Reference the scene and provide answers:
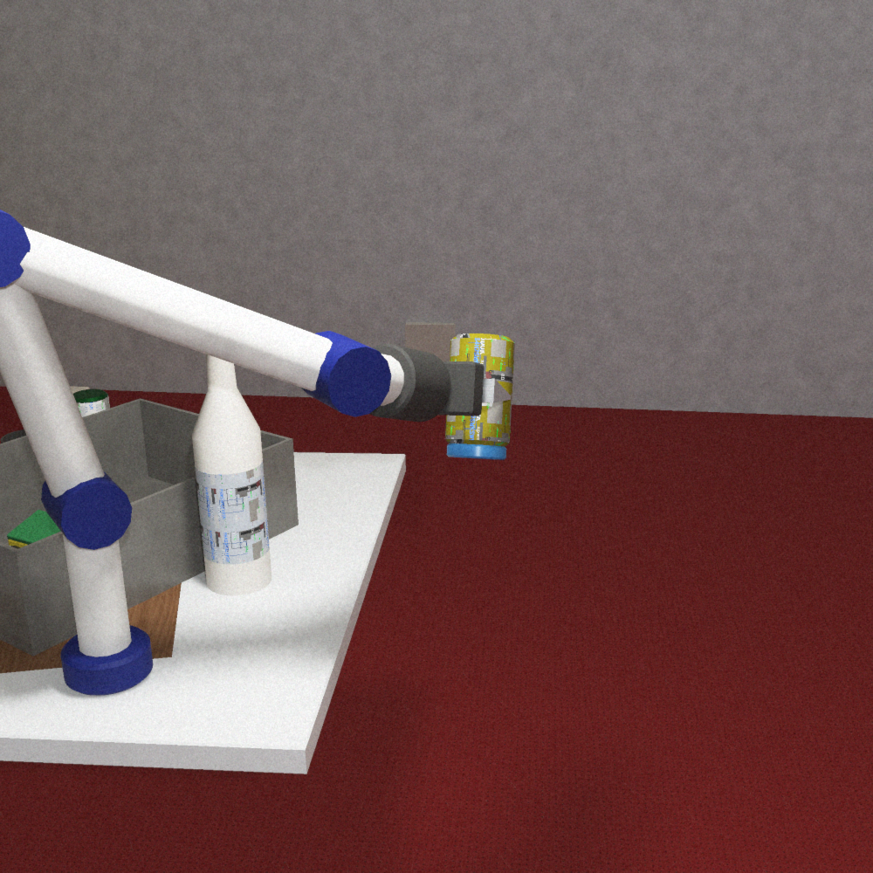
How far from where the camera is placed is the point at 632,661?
2.690 meters

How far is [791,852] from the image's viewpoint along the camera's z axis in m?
2.060

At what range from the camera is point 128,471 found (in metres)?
1.602

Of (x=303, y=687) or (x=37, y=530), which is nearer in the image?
(x=303, y=687)

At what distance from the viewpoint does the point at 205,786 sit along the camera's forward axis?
2276mm

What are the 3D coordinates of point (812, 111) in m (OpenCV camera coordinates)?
(1.329, -1.150, 3.968)

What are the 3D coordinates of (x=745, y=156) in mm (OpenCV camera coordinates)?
(1119, -1012, 4058)

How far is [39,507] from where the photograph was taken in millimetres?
1493

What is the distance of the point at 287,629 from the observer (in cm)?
121.3

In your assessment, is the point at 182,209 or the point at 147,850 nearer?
the point at 147,850

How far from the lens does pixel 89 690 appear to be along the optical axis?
1.093 metres

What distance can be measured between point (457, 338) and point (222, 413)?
0.276 metres

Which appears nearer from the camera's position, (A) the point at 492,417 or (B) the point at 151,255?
(A) the point at 492,417

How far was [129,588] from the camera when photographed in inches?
49.55

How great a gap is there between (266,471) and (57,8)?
358.6cm

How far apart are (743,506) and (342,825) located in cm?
186.9

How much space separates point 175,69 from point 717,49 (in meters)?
2.022

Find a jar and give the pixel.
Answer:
(494, 417)
